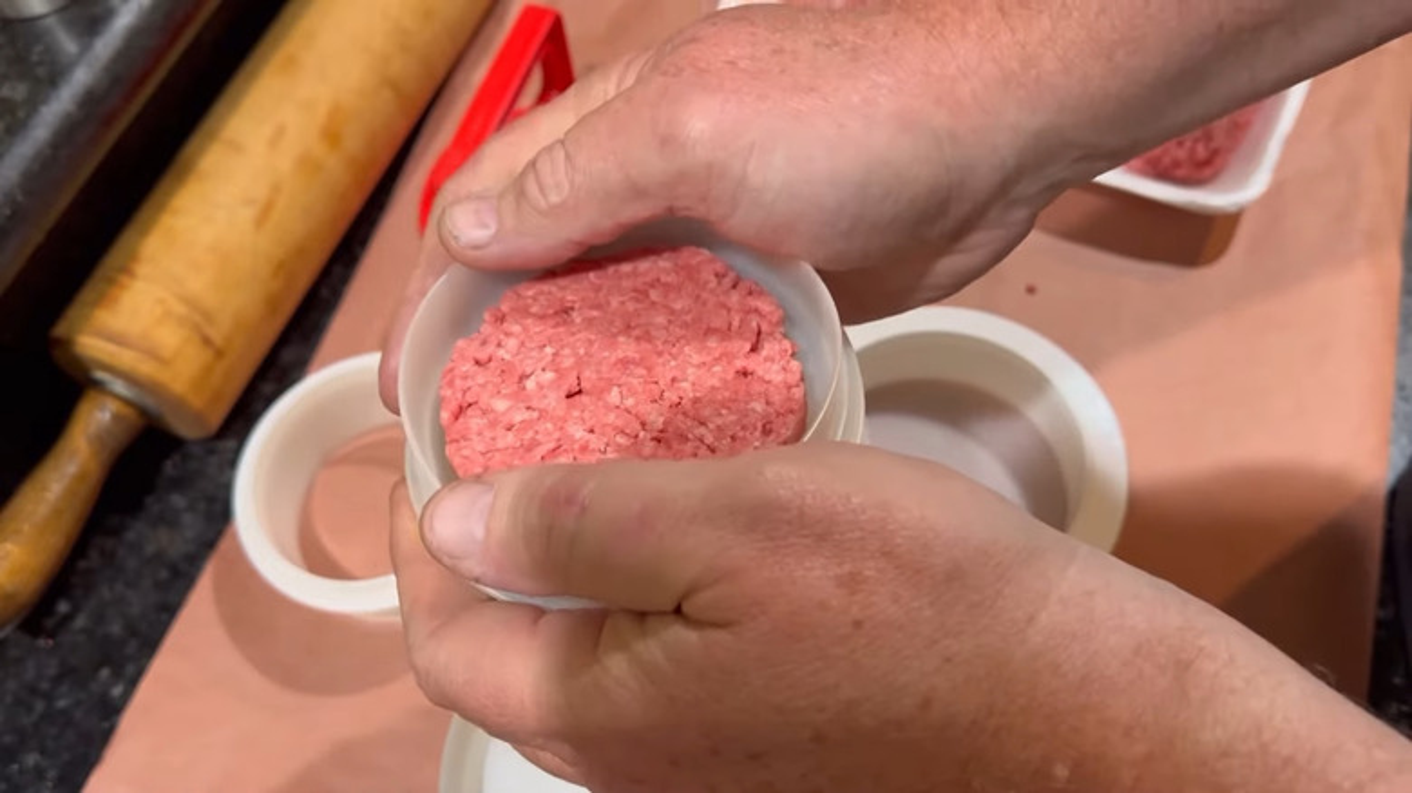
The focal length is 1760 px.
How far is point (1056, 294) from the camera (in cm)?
61.5
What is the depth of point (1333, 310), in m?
0.599
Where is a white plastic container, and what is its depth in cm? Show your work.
Position in the image: (1235, 172)
Endpoints: (1116, 189), (1307, 95)
Span in the image = √((1307 − 1116)² + (189 − 95)²) = 213 px
Physical span ≈ 7.0 cm
Depth = focal length × physical span ÷ span in the image = 1760 × 7.0 ÷ 213 = 57.8 cm
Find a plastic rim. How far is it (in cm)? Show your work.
Position in the image: (276, 468)
Endpoints: (303, 381), (306, 605)
Span in the image = √((306 − 303)² + (605 − 381)²) = 224 px
Physical span ≈ 7.1 cm
Depth = focal length × physical span ÷ span in the image = 1760 × 7.1 ÷ 224 = 55.8 cm
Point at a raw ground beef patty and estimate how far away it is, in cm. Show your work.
Position in the image: (625, 368)
Endpoints: (440, 390), (791, 346)
Span in the image = √((791 − 440)² + (390 − 346)²) = 354 px
Physical span ≈ 8.7 cm
Depth = focal length × physical span ÷ span in the image = 1760 × 8.7 ÷ 354 = 43.3 cm
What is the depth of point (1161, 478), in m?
0.575
